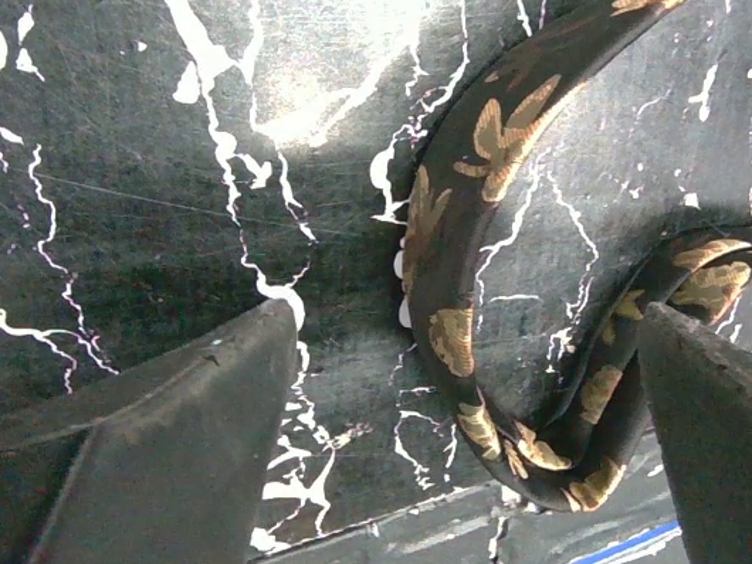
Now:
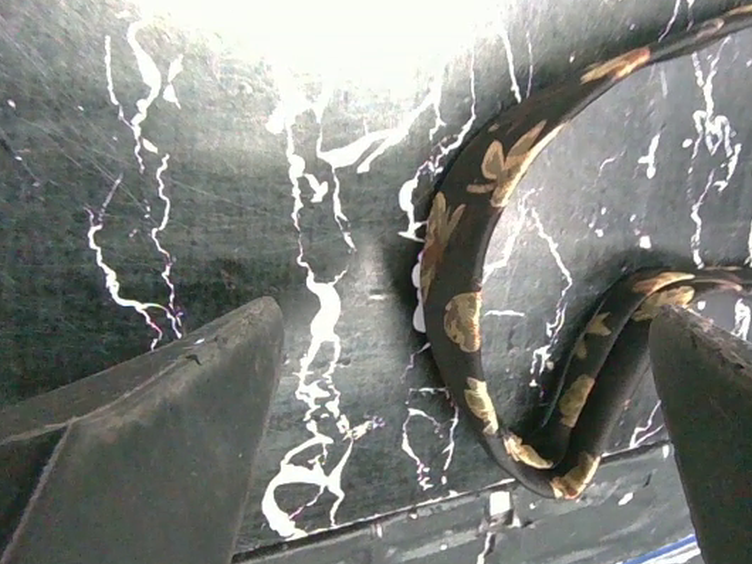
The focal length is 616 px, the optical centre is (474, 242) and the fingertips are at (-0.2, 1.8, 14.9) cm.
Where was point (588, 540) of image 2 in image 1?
[612, 513]
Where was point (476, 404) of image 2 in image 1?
[473, 430]
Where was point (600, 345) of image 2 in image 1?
[631, 329]
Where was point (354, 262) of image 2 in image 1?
[316, 257]
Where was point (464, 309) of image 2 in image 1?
[451, 327]
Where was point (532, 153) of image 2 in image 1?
[540, 125]
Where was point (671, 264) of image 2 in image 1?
[723, 222]
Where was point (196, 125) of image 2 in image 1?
[73, 102]
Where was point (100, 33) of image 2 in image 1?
out of view
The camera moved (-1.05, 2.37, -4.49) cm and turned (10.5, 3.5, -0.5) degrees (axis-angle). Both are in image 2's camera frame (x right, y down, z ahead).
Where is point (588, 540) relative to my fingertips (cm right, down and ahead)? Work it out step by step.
In image 1: (612, 513)
Lens distortion: small
Corrected for the turn = (612, 513) rotated by (-10.5, -3.5, 0.5) degrees = (582, 658)
Shift in y = 658 − 540 = 118 px
Pixels from centre = 658 − 242 = 416 px
Depth = (focal length × move down − pixels from centre × move ahead) / shift = (616 × 2.37 − 416 × (-4.49)) / 118 = (1459.92 − (-1867.84)) / 118 = 3327.76 / 118 = 28.2 cm
Right of the camera ≈ 5.3 cm
Down from the camera ≈ 13.8 cm
From the fingertips = (right, down, depth) − fingertips = (5.3, 13.8, 28.2) − (-0.2, 1.8, 14.9) = (5.5, 12.0, 13.3) cm
Is that point where the fingertips would close? no
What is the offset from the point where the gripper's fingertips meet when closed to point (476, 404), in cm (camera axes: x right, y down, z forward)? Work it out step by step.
In image 1: (473, 430)
Lens distortion: small
Corrected for the turn = (473, 430) rotated by (-10.5, -3.5, 0.5) degrees = (431, 563)
Shift in y = 563 − 404 = 159 px
Pixels from centre = 563 − 242 = 321 px
Depth = (focal length × move down − pixels from centre × move ahead) / shift = (616 × 2.37 − 321 × (-4.49)) / 159 = (1459.92 − (-1441.29)) / 159 = 2901.21 / 159 = 18.2 cm
Right of the camera = (x − centre x) × depth / focal length = (476 − 474) × 18.2 / 616 = 0.1 cm
Down from the camera = (y − centre y) × depth / focal length = (404 − 242) × 18.2 / 616 = 4.8 cm
From the fingertips = (right, down, depth) − fingertips = (0.1, 4.8, 18.2) − (-0.2, 1.8, 14.9) = (0.3, 3.0, 3.3) cm
Is that point where the fingertips would close? no
